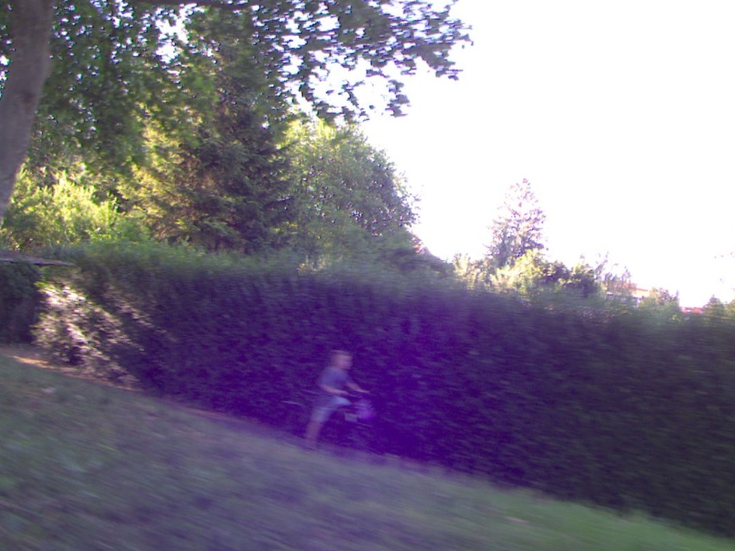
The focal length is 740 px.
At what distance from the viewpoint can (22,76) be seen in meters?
11.9

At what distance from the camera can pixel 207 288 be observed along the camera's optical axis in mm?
14600

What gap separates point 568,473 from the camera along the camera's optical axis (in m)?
9.89

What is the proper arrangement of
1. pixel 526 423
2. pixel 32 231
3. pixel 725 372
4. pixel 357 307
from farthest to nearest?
pixel 32 231 > pixel 357 307 > pixel 526 423 > pixel 725 372

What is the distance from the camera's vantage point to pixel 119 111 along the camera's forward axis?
17203 millimetres

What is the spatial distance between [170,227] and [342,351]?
88.7ft

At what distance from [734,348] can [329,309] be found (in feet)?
21.0

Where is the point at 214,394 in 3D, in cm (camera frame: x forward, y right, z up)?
(1371, -279, -212)

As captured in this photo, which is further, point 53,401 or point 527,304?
point 527,304

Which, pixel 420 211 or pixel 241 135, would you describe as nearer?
pixel 241 135

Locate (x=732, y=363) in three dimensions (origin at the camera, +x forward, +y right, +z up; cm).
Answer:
(912, 470, -109)

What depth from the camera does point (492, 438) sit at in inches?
413

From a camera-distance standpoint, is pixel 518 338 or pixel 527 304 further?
pixel 527 304

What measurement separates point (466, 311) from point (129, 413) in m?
5.37

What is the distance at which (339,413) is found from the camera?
33.4ft

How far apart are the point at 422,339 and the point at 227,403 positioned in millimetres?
4174

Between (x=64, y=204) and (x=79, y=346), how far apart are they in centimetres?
3204

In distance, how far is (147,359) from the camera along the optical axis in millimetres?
14950

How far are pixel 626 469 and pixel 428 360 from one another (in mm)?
3219

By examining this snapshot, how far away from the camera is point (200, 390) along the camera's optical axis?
14.1 metres

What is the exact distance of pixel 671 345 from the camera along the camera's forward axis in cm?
955

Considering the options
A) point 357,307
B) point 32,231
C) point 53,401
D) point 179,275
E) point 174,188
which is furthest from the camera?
point 32,231

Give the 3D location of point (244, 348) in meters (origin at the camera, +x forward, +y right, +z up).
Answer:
(13.30, -2.17, -1.26)
